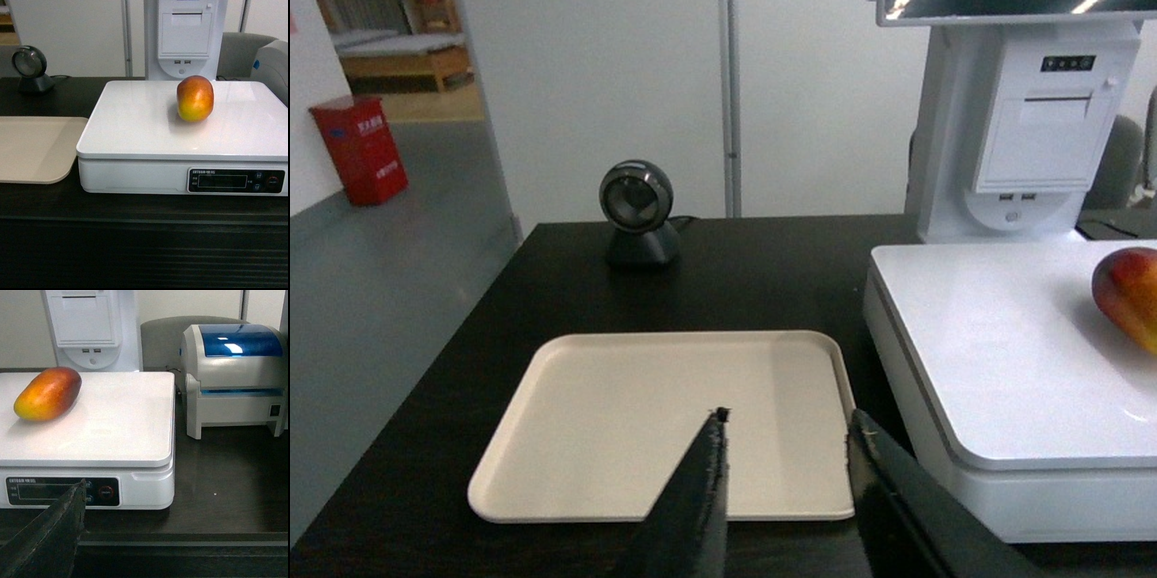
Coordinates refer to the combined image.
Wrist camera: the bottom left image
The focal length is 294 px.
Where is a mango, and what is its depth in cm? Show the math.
Position in the image: (48, 394)
Edge pixels: (33, 379), (65, 412)
Apparent size = sqrt((65 - 33)^2 + (412 - 379)^2) = 46 px
Physical size ≈ 5.9 cm
Depth = focal length * physical size / apparent size = 294 * 5.9 / 46 = 37.7 cm
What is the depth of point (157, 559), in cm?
37.0
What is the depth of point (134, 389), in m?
0.499
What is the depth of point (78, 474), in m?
0.334
